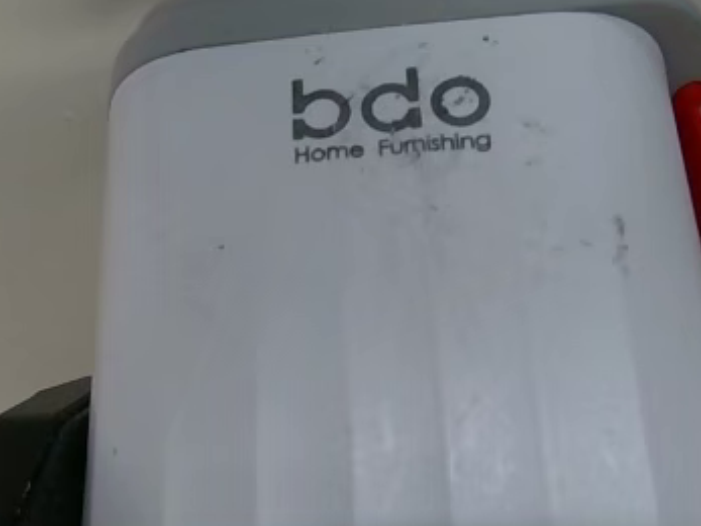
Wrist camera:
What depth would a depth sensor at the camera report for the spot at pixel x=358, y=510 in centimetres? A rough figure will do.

Around 6 cm.

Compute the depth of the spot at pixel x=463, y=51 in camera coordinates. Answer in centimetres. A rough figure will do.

8 cm.

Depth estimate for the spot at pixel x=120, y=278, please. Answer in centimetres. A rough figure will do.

About 8 cm from the camera.

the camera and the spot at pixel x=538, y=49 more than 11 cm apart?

No.

